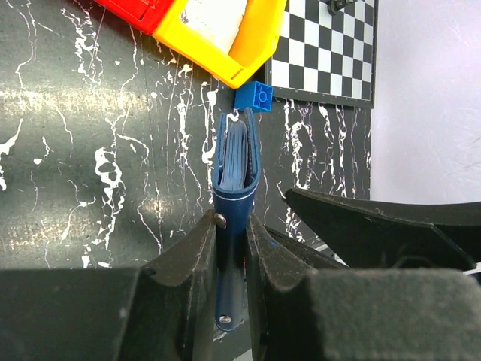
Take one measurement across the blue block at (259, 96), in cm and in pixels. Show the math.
Real size ≈ 5.0 cm
Endpoints: (235, 94), (272, 98)
Size in pixels = sqrt((272 - 235)^2 + (98 - 94)^2) = 37 px
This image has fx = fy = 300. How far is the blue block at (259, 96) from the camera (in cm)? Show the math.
Depth = focal length * real size / size in pixels = 300 * 5.0 / 37 = 40.5 cm
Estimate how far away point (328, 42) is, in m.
0.492
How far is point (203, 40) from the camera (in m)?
0.311
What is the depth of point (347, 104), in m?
0.549
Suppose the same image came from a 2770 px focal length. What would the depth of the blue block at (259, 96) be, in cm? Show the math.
Depth = focal length * real size / size in pixels = 2770 * 5.0 / 37 = 374.3 cm
